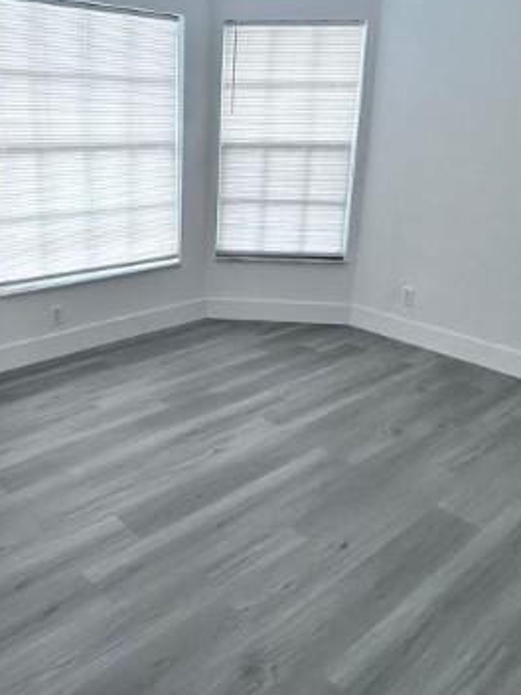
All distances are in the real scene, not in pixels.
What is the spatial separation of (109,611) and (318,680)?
632 mm

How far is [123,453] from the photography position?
2.69m

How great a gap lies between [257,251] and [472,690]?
316cm

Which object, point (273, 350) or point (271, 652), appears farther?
point (273, 350)

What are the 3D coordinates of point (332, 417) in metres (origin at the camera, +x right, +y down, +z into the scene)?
(0.33, 0.33, 3.17)

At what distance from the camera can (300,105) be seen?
13.4ft

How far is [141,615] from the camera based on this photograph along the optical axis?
1.87m

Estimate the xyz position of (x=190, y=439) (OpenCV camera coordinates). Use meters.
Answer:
(-0.36, 0.42, 2.85)

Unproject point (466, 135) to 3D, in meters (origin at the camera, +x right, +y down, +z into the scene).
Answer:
(1.22, -1.32, 3.72)

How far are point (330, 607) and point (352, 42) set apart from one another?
11.5 ft

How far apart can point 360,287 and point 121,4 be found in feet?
8.28

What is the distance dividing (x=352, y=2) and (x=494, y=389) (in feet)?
8.53

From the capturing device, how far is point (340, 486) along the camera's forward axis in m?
2.60

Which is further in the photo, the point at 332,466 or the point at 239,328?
the point at 239,328

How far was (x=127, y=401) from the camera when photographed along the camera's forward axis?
10.4ft

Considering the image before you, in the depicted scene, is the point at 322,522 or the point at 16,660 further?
the point at 322,522

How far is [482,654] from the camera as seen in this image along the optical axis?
1.91 m

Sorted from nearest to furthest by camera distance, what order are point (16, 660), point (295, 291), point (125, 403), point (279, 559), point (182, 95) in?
point (16, 660), point (279, 559), point (125, 403), point (182, 95), point (295, 291)

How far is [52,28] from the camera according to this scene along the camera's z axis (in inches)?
120

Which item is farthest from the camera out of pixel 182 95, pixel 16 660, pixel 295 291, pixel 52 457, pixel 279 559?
pixel 295 291

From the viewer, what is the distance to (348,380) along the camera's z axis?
3639 millimetres

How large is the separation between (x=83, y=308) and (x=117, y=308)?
271 millimetres

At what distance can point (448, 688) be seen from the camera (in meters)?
1.79
